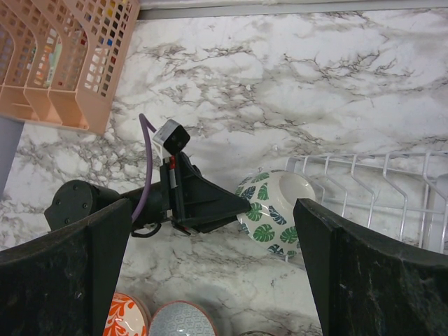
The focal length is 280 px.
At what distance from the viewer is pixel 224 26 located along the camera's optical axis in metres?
0.535

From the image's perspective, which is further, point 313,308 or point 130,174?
point 130,174

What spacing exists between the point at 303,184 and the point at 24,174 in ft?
2.232

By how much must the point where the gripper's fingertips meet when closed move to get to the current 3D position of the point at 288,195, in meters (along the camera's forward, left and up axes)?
(0.175, -0.081, -0.013)

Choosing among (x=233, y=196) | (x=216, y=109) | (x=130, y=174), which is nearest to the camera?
(x=233, y=196)

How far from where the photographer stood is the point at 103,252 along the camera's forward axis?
0.113m

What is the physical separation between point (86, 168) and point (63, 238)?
569 mm

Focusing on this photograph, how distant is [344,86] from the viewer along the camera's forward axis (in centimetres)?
43.2

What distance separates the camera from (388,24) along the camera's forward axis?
424 mm

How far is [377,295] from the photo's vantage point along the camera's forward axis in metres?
0.071

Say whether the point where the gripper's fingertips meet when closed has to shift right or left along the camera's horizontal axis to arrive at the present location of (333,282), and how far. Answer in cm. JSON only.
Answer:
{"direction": "right", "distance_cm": 4.6}

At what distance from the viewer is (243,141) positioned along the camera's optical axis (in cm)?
47.8

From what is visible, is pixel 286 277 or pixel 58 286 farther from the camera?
pixel 286 277

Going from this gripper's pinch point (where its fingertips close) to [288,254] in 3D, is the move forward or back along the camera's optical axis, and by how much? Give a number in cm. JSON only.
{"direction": "forward", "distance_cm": 19.0}

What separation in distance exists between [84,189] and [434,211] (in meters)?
0.440

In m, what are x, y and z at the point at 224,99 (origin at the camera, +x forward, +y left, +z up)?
(0.506, 0.000, 0.127)

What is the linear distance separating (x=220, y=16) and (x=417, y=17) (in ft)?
1.109

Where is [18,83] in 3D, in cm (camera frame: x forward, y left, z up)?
(63.7, 48.2, 20.2)

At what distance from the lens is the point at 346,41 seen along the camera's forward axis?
443 millimetres

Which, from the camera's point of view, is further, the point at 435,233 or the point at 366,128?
the point at 366,128

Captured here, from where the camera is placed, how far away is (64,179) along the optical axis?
2.036ft

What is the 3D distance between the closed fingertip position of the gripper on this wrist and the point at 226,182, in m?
0.327

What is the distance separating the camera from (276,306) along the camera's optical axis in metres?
0.412

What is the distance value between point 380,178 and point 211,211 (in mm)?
248

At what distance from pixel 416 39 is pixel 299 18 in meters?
0.186

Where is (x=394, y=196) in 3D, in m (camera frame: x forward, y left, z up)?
(0.381, -0.235, -0.039)

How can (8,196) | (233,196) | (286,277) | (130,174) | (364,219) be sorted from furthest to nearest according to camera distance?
1. (8,196)
2. (130,174)
3. (286,277)
4. (364,219)
5. (233,196)
